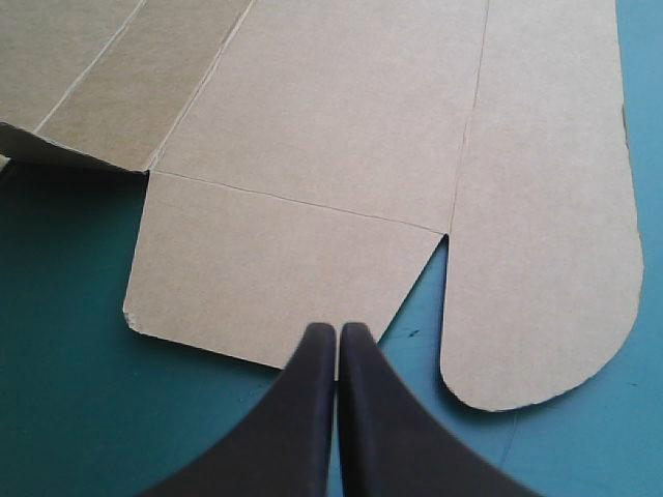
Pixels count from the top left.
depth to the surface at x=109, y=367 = 24.9 centimeters
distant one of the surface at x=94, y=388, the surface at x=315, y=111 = the surface at x=315, y=111
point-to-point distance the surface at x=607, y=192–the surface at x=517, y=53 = 12.7 centimeters
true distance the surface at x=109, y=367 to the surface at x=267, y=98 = 19.1 centimeters
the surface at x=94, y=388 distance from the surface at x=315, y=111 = 20.5 centimeters
